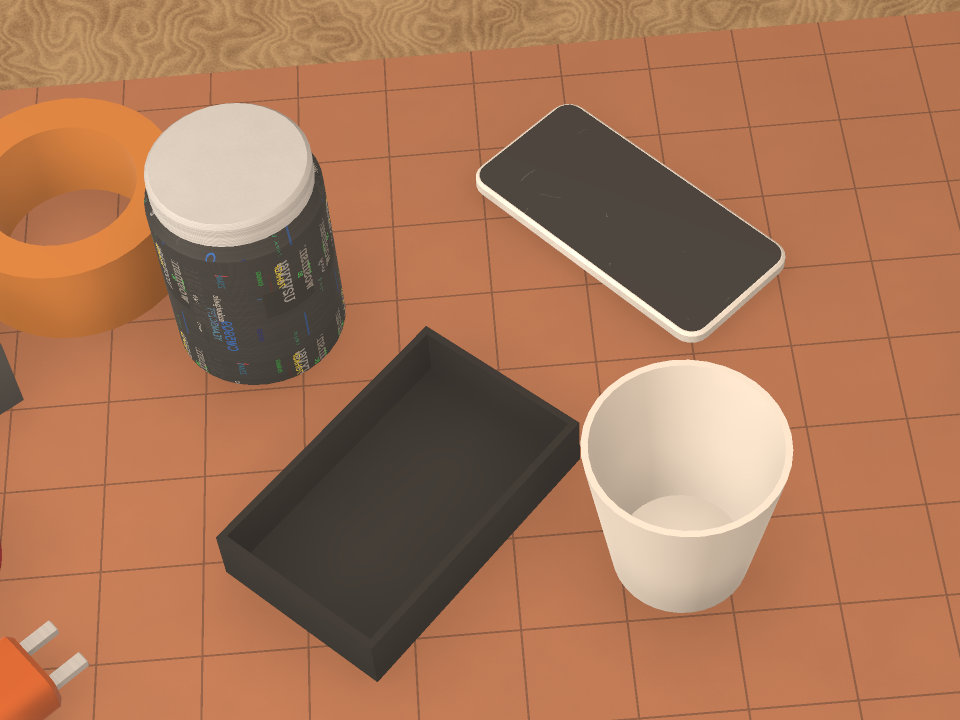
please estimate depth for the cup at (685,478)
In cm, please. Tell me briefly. The camera is 93.4 centimetres from the cup at (685,478).
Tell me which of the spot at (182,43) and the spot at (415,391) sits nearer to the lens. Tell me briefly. The spot at (415,391) is nearer the lens.
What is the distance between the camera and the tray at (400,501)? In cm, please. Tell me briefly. The tray at (400,501) sits about 95.0 centimetres away.
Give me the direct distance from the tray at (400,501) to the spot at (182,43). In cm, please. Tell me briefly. Straight line: 73.4 centimetres.
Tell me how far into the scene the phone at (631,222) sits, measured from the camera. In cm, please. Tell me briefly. Somewhere near 103.2 centimetres.
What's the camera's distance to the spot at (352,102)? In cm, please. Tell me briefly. I'd estimate 110.0 centimetres.
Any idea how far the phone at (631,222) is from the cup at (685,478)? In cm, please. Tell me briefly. About 15.8 centimetres.
